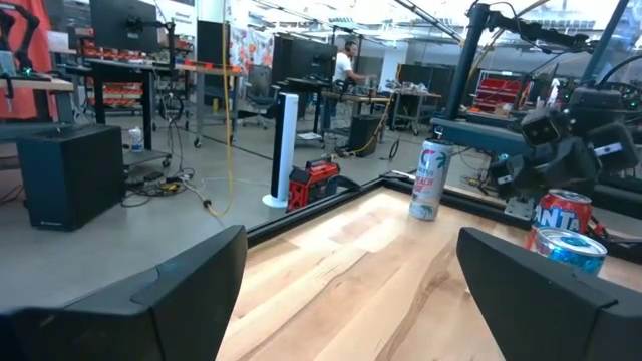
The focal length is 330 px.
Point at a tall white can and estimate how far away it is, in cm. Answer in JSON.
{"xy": [431, 181], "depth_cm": 63.2}
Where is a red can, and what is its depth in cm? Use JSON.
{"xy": [562, 213], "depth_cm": 47.8}
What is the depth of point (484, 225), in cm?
65.7
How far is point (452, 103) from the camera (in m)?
1.195
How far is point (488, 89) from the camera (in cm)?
449.3
